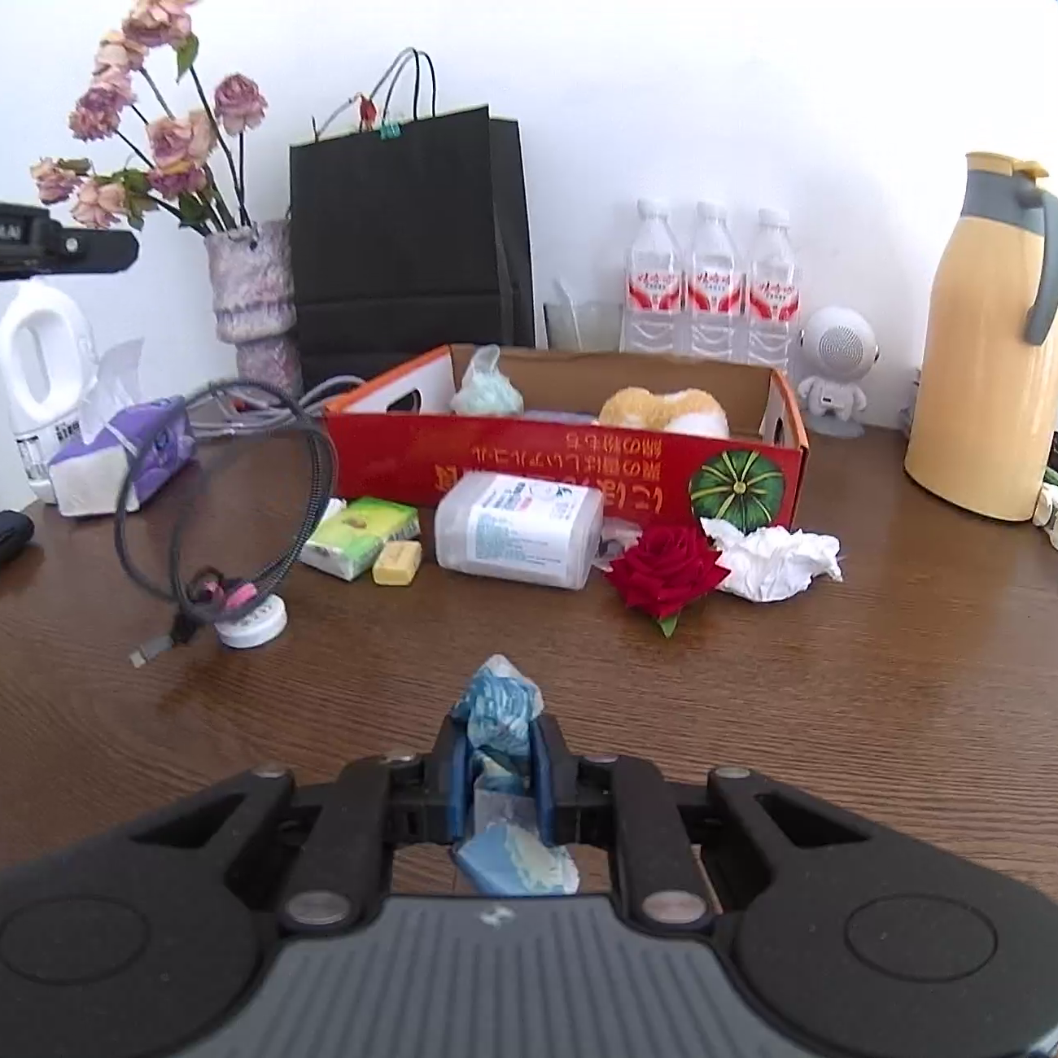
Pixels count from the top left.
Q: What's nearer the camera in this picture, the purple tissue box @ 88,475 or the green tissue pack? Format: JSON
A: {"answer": "green tissue pack"}
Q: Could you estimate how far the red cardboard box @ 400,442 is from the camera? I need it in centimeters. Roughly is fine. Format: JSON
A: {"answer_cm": 40}
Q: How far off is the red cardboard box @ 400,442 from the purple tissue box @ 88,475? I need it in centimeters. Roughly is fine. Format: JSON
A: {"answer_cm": 30}
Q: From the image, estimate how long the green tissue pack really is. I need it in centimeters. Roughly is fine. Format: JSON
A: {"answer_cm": 7}
